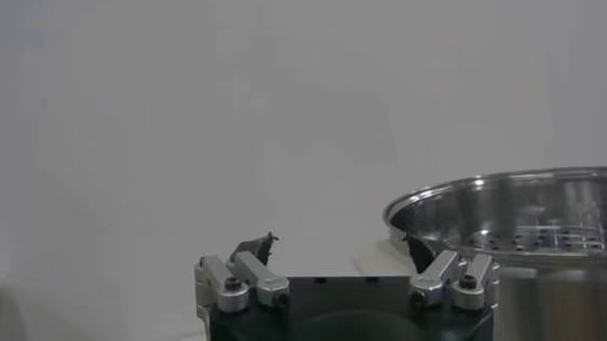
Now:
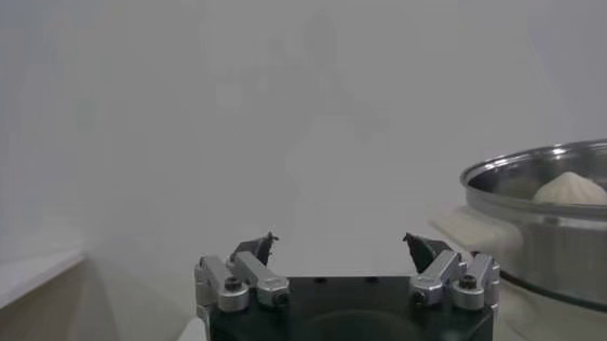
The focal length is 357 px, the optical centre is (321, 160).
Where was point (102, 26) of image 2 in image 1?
[29, 43]
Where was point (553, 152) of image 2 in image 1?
[475, 183]
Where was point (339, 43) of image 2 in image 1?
[281, 69]
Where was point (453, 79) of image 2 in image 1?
[392, 107]
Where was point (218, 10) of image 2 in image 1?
[157, 32]
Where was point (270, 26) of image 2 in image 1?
[211, 50]
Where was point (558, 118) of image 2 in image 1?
[492, 146]
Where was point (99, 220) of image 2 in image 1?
[20, 249]
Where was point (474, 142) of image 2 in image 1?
[414, 169]
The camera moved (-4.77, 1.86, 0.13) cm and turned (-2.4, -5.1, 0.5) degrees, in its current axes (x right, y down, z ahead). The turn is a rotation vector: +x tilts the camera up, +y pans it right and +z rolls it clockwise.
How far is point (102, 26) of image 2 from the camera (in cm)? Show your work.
Same point in image 1: (29, 43)
Lens distortion: small
Without the rotation = (29, 43) rotated by (2.4, 5.1, -0.5) degrees = (74, 37)
Parallax in x = 74 − 102 = -28 px
Pixels from centre = 74 − 321 = -247 px
Depth = (focal length × move right − pixels from centre × move ahead) ÷ parallax = (357 × (-4.77) − (-247) × 0.13) ÷ (-28) = (-1702.89 − (-32.11)) ÷ (-28) = -1670.78 ÷ (-28) = 59.7 cm
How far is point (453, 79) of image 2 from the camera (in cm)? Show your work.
Same point in image 1: (392, 107)
Lens distortion: small
Without the rotation = (392, 107) rotated by (2.4, 5.1, -0.5) degrees = (426, 89)
Parallax in x = 426 − 453 = -27 px
Pixels from centre = 426 − 321 = 105 px
Depth = (focal length × move right − pixels from centre × move ahead) ÷ parallax = (357 × (-4.77) − 105 × 0.13) ÷ (-27) = (-1702.89 − 13.65) ÷ (-27) = -1716.54 ÷ (-27) = 63.6 cm
